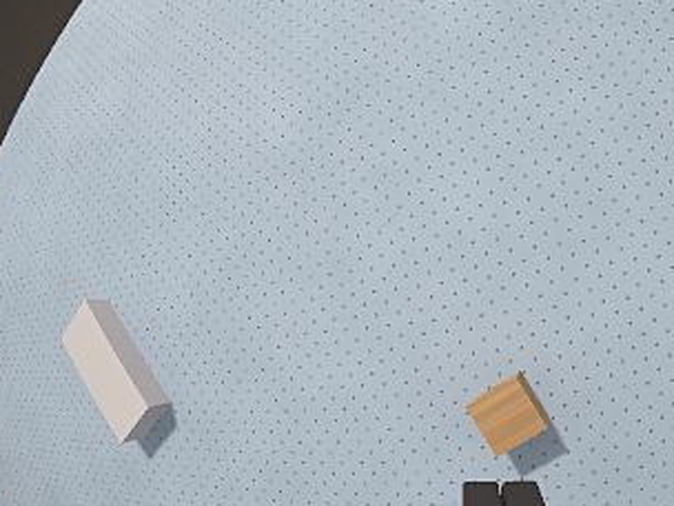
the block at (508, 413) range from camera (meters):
0.232
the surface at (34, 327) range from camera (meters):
0.430
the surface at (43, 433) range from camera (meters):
0.419
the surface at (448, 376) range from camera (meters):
0.275
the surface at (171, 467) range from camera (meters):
0.350
